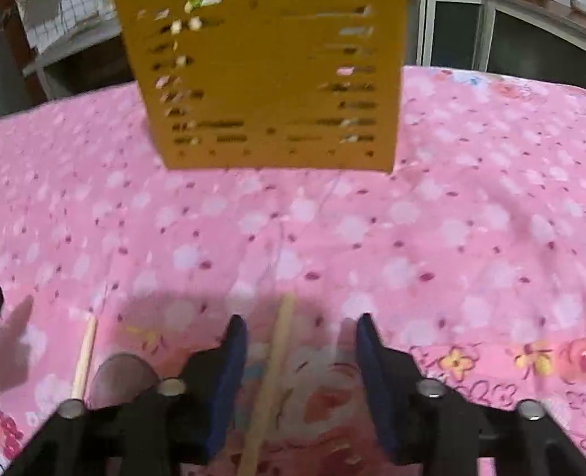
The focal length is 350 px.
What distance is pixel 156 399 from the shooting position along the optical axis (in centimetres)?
7.3

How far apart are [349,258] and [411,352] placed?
53mm

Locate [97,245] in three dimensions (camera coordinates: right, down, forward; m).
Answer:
(-0.115, 0.005, 0.182)

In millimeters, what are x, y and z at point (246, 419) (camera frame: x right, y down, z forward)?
(-18, 68, 116)

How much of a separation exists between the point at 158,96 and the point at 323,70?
9.8cm

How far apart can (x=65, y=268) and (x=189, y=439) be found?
157 millimetres

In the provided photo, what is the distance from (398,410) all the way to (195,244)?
132 mm

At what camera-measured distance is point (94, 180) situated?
225mm

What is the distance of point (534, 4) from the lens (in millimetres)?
737

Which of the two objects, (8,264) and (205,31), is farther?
(8,264)

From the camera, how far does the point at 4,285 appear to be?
0.17 m

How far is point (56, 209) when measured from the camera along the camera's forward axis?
20.8 cm

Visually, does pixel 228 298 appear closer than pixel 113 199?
Yes

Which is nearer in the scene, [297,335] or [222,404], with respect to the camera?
[222,404]

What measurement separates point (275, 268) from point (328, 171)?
0.246 feet

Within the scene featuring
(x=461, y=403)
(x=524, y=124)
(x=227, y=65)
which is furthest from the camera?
(x=524, y=124)

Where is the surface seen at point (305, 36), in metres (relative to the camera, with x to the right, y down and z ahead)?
(0.006, -0.098, 0.150)

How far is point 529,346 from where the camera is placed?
0.12 meters

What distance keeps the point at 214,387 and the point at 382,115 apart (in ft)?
0.52

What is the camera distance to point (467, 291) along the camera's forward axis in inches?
5.54

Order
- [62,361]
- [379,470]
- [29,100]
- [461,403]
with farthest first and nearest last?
[29,100] → [62,361] → [379,470] → [461,403]

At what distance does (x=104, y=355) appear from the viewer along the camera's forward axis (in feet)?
0.45

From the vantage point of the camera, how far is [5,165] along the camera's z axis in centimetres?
27.2
